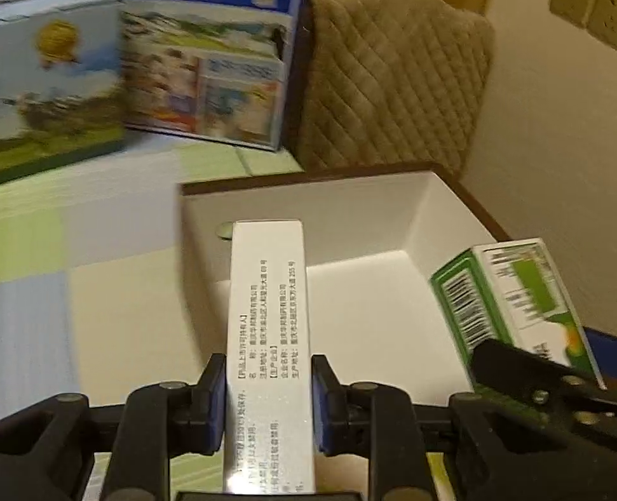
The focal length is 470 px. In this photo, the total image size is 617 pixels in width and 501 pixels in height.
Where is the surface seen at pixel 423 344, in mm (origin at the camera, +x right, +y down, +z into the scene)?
(107, 86, 425)

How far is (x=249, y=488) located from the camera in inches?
4.62

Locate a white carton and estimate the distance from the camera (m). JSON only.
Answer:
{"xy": [267, 303], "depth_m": 0.151}

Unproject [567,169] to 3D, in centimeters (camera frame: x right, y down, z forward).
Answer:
(46.6, -14.2, 75.2)

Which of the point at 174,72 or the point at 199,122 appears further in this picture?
the point at 199,122

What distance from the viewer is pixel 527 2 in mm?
718

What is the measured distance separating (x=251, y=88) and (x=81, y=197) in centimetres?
24.0

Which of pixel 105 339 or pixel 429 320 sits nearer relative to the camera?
pixel 105 339

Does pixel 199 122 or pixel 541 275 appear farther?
pixel 199 122

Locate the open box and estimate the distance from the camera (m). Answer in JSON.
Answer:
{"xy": [417, 208], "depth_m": 0.472}

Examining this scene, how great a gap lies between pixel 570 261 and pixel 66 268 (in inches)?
31.93

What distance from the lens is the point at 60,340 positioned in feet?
1.174

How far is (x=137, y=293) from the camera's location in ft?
1.345

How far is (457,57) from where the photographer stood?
0.780 m

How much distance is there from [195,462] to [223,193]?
0.205 m

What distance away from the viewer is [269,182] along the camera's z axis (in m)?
0.378

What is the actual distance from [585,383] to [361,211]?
324 millimetres

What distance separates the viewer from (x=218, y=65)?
53.0cm

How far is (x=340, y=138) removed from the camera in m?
0.748
